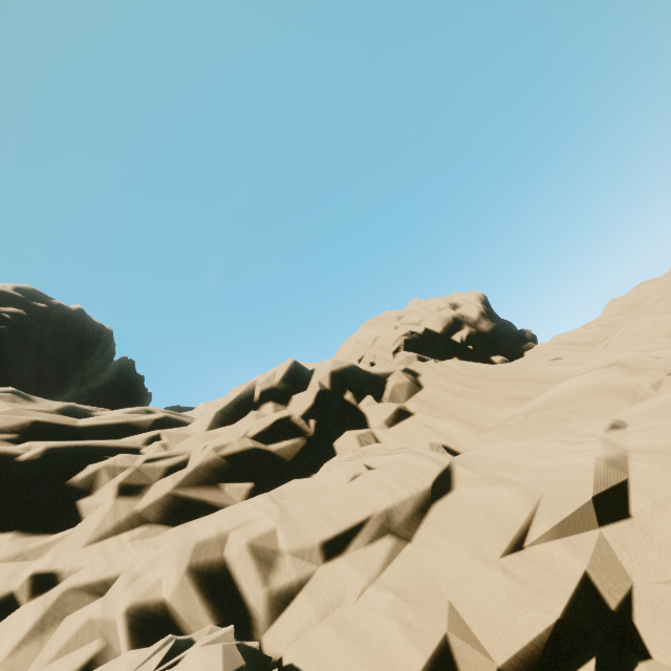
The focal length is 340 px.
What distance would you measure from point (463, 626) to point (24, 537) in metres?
10.8

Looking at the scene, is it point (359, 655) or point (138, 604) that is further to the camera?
point (138, 604)

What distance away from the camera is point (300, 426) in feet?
41.1

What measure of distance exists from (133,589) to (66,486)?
222 inches

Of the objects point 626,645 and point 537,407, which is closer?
point 626,645

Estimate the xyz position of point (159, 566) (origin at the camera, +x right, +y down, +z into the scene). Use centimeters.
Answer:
(-351, 462, 670)

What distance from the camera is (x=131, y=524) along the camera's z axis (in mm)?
9148

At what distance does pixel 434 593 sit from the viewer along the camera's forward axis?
4902 millimetres

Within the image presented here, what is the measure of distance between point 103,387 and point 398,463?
5463 centimetres

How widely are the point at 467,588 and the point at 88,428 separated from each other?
14.2 m

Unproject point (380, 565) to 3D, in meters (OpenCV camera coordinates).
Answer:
(0.76, 3.95, 5.75)

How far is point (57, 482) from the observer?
397 inches

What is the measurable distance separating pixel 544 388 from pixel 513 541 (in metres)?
6.86

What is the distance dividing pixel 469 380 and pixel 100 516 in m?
12.6

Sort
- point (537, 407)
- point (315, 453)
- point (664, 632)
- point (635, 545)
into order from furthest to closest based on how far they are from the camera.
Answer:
point (315, 453)
point (537, 407)
point (635, 545)
point (664, 632)

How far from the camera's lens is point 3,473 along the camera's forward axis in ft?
32.7

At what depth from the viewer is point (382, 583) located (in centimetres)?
534

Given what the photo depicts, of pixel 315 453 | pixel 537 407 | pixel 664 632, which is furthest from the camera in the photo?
pixel 315 453

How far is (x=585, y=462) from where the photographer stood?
17.7 ft

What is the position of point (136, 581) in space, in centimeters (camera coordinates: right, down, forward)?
(-404, 500, 682)

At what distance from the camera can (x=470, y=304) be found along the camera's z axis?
2453 centimetres

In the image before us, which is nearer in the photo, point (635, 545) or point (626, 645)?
point (626, 645)

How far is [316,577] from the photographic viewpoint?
598 centimetres
